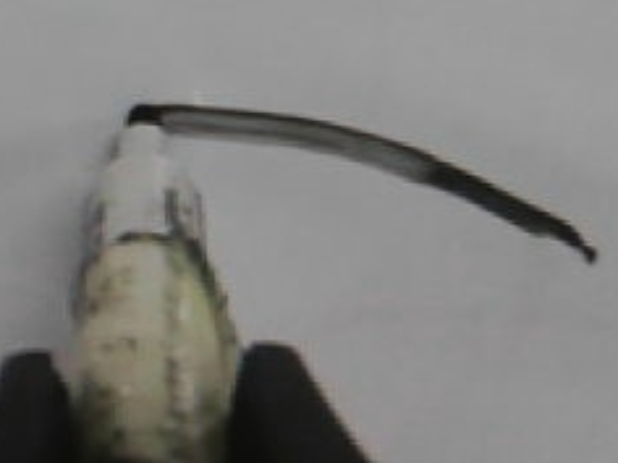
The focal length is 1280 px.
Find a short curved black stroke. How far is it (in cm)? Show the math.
Location: (362, 147)
Opposite edges: (155, 102), (572, 225)
Size in pixels = sqrt((572 - 155)^2 + (225 - 102)^2) = 435 px
Actual size: about 5.9 cm
Distance = focal length * actual size / size in pixels = 1280 * 5.9 / 435 = 17.4 cm
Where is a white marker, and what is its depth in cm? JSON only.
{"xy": [155, 286], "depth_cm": 13.0}
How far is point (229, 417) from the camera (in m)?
0.103
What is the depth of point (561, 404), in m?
0.181
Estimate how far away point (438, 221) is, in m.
0.178
